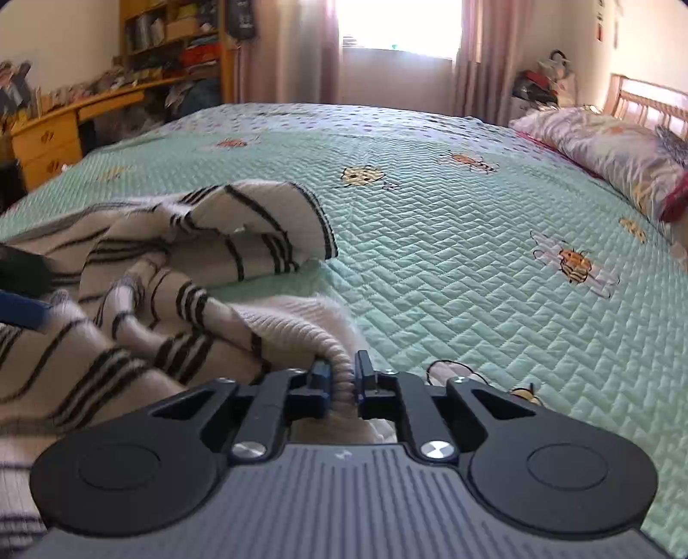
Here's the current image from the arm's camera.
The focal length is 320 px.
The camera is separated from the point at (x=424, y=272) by 0.311 m.
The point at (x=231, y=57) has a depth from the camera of 1.737 m.
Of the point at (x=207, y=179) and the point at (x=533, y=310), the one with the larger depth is the point at (x=207, y=179).
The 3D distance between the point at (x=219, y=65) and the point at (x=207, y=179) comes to 1.864 m.
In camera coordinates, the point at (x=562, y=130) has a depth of 0.928 m.
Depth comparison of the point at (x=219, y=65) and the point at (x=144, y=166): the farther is the point at (x=219, y=65).
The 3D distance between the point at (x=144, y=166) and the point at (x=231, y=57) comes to 1.738 m.
